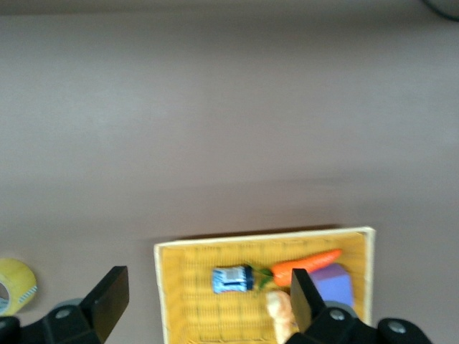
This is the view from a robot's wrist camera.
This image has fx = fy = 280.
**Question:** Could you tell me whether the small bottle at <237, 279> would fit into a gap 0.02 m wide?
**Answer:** No.

